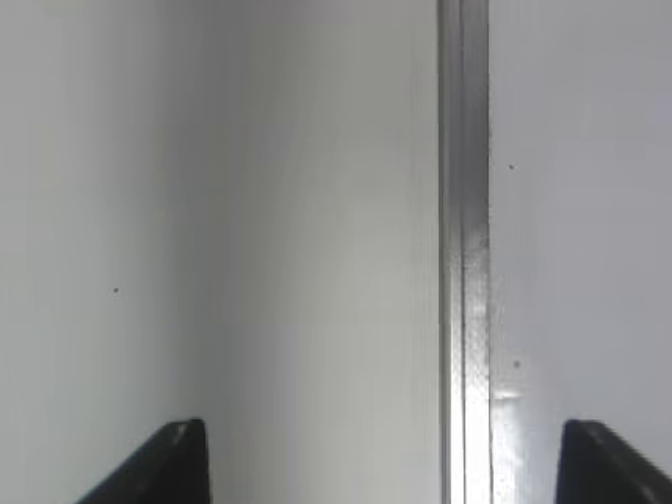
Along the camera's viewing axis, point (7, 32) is 32.1 centimeters out.
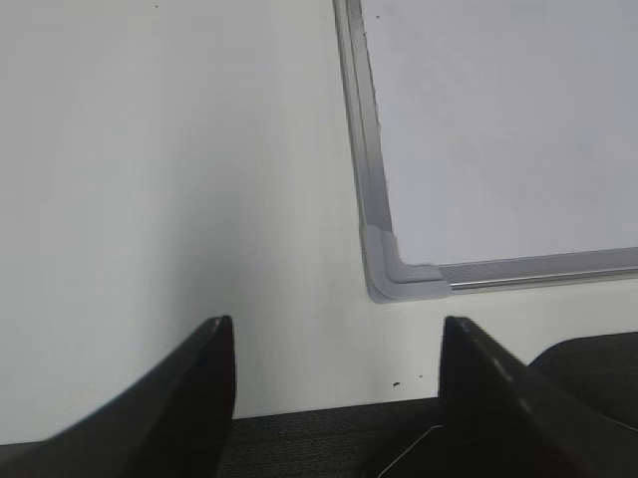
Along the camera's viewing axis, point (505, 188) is 33.2 centimeters out.
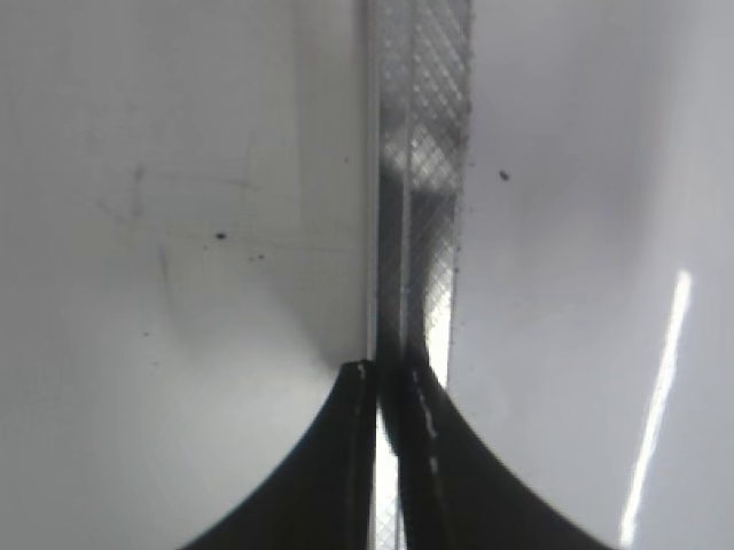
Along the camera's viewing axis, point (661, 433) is 13.8 centimeters out.
